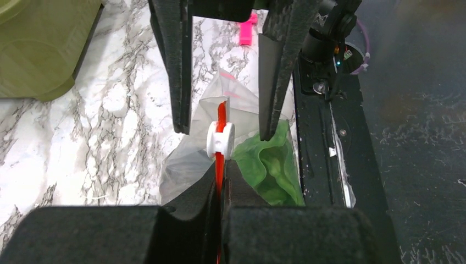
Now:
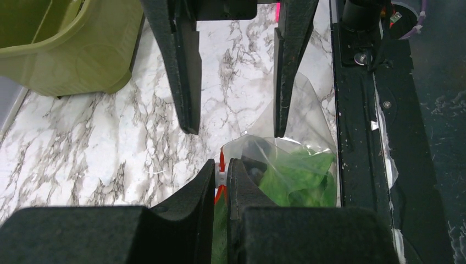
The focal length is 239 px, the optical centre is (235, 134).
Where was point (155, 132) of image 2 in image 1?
[99, 150]
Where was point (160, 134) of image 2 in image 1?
[105, 152]
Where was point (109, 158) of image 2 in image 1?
[33, 179]
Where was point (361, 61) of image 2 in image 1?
[319, 90]
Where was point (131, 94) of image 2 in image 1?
[71, 104]
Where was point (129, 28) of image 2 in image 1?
[78, 30]
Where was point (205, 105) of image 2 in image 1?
[161, 123]
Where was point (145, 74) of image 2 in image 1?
[92, 83]
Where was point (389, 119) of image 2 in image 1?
[345, 146]
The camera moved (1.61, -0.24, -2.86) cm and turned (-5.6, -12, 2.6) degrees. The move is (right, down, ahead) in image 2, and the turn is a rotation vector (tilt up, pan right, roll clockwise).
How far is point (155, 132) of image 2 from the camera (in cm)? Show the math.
Match in image 1: (99, 150)
Lens distortion: small
Corrected for the turn = (99, 150) rotated by (5.6, 12, -2.6) degrees = (160, 131)
Disparity in x = 160 - 155 = 5 px, too small to triangulate
Depth: about 45.8 cm
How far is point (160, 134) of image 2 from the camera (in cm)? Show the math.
Match in image 1: (105, 152)
Lens distortion: small
Corrected for the turn = (105, 152) rotated by (5.6, 12, -2.6) degrees = (165, 132)
Disparity in x = 165 - 160 = 5 px, too small to triangulate
Depth: about 45.4 cm
